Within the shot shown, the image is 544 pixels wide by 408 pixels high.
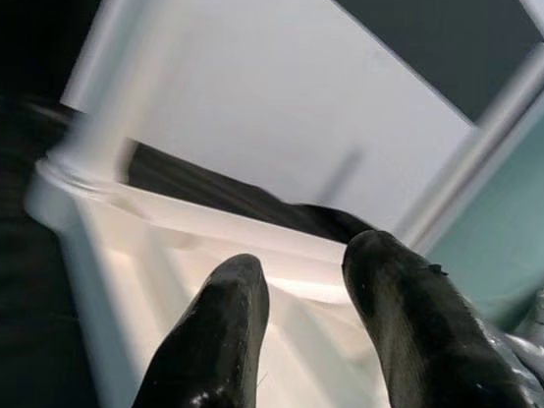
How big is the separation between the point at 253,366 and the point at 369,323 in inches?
1.09

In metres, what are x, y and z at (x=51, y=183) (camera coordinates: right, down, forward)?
(-0.171, -0.016, 0.309)

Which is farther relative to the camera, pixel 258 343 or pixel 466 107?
pixel 466 107

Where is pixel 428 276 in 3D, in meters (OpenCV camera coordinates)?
(0.029, 0.013, 0.073)

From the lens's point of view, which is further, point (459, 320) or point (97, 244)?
point (97, 244)

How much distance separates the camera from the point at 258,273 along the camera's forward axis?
95 mm

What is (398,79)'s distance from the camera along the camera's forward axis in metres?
0.77

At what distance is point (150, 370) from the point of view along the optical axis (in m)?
0.06

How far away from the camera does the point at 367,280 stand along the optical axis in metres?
0.09

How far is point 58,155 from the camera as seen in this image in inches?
13.05

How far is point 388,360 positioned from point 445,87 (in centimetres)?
84.5

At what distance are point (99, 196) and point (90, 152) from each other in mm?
42

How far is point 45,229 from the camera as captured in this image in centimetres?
30.2

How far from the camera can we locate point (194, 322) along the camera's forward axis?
0.07m

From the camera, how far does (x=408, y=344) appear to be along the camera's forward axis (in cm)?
6.5

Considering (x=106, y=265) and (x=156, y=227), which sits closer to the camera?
(x=106, y=265)

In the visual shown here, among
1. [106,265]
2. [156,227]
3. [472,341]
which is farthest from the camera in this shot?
[156,227]

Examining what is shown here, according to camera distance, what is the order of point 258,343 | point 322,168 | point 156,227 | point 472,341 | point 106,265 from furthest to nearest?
point 322,168
point 156,227
point 106,265
point 258,343
point 472,341

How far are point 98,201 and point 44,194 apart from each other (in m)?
0.04

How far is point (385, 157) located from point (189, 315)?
2.683 feet

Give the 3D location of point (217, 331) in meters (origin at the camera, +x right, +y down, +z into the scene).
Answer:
(-0.009, 0.021, 0.065)

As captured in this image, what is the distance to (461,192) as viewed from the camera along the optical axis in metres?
0.92
